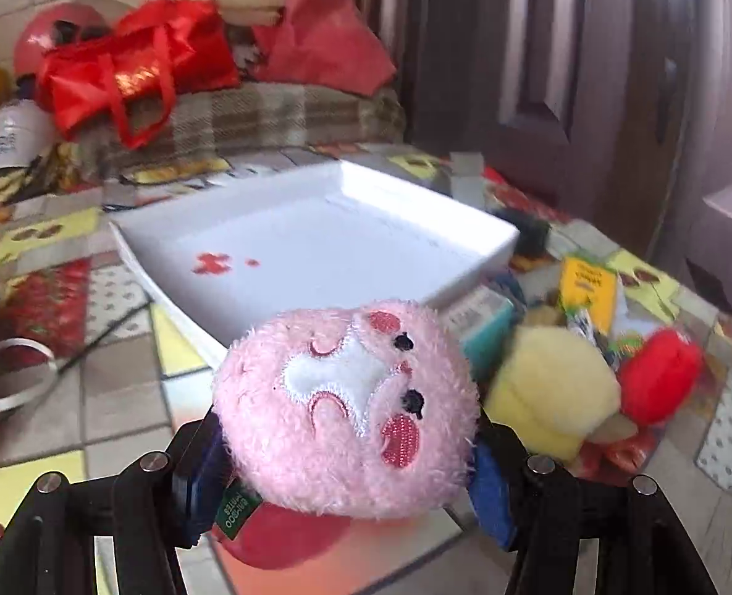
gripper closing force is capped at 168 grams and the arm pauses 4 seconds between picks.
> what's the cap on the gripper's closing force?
it's capped at 168 grams.
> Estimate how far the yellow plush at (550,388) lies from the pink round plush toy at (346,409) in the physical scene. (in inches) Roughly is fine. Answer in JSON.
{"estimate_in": 5}
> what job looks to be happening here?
picking up and sorting toys
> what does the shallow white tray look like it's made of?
it looks like it's made of cardboard.
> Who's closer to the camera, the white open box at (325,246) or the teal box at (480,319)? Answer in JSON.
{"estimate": "teal box"}
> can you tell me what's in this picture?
a gripper is holding a fuzzy pink plush toy in front of a shallow white open box, with other toys and small items lying on a patterned cloth and a red bag in the background.
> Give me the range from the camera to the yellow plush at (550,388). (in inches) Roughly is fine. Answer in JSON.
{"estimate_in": 6}
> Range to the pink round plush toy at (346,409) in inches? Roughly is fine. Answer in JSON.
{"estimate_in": 3}
